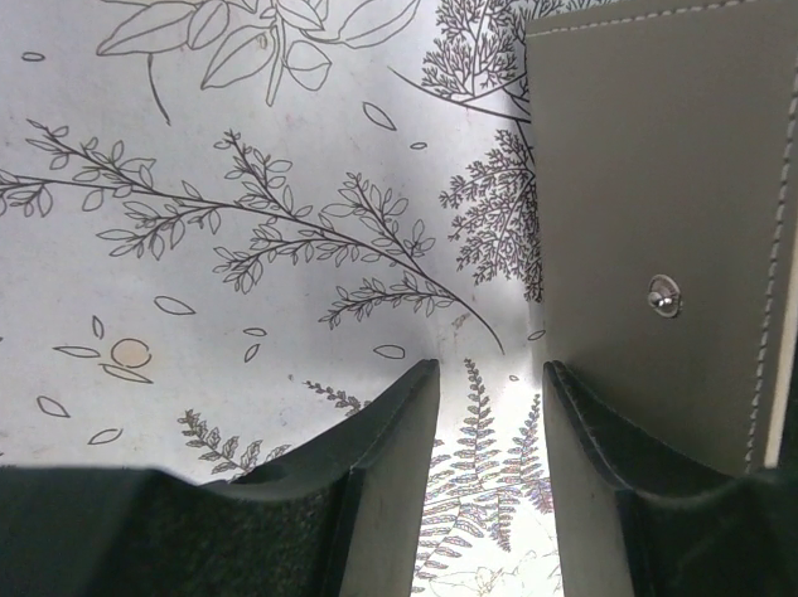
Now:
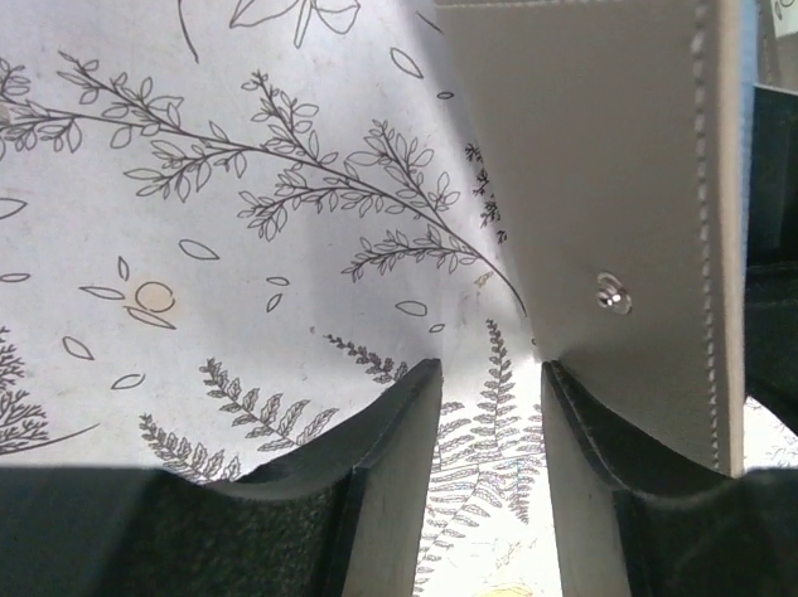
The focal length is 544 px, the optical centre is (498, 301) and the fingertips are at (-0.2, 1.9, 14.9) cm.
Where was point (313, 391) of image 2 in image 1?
[293, 435]
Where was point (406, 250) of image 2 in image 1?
[383, 296]
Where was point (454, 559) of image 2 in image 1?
[437, 590]
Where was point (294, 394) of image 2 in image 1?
[274, 440]
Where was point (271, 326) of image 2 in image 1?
[250, 375]
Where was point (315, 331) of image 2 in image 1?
[294, 379]
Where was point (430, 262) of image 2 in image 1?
[407, 307]
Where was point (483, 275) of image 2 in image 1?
[460, 316]
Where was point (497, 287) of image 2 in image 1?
[474, 328]
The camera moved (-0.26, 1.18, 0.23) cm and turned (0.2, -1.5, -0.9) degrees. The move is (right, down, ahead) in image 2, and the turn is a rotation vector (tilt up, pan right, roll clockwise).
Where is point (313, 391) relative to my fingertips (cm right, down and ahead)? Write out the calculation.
Same point in image 1: (293, 435)
Lens distortion: small
Corrected for the turn = (293, 435) rotated by (-0.2, 1.5, 0.9) degrees = (307, 433)
Parallax in y = 433 − 391 = 42 px
Pixels from centre = 433 − 301 = 132 px
Depth = (focal length × move down − pixels from centre × move ahead) ÷ parallax = (544 × 1.18 − 132 × 0.23) ÷ 42 = (641.92 − 30.36) ÷ 42 = 611.56 ÷ 42 = 14.6 cm
Right of the camera = (x − centre x) × depth ÷ focal length = (313 − 498) × 14.6 ÷ 544 = -5.0 cm
Down from the camera = (y − centre y) × depth ÷ focal length = (391 − 301) × 14.6 ÷ 544 = 2.4 cm
Offset = (right, down, depth) − fingertips = (-5.0, 2.4, 14.6) − (-0.2, 1.9, 14.9) = (-4.8, 0.5, -0.3) cm
Between the fingers? maybe
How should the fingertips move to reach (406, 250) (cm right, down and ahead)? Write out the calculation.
Same point in image 1: (383, 296)
Lens distortion: small
Corrected for the turn = (383, 296) rotated by (-0.2, 1.5, 0.9) degrees = (398, 296)
Parallax in y = 296 − 250 = 46 px
Pixels from centre = 296 − 301 = -5 px
Depth = (focal length × move down − pixels from centre × move ahead) ÷ parallax = (544 × 1.18 − (-5) × 0.23) ÷ 46 = (641.92 − (-1.15)) ÷ 46 = 643.07 ÷ 46 = 14.0 cm
Right of the camera = (x − centre x) × depth ÷ focal length = (406 − 498) × 14.0 ÷ 544 = -2.4 cm
Down from the camera = (y − centre y) × depth ÷ focal length = (250 − 301) × 14.0 ÷ 544 = -1.3 cm
Offset = (right, down, depth) − fingertips = (-2.4, -1.3, 14.0) − (-0.2, 1.9, 14.9) = (-2.2, -3.2, -0.9) cm
Between the fingers? no
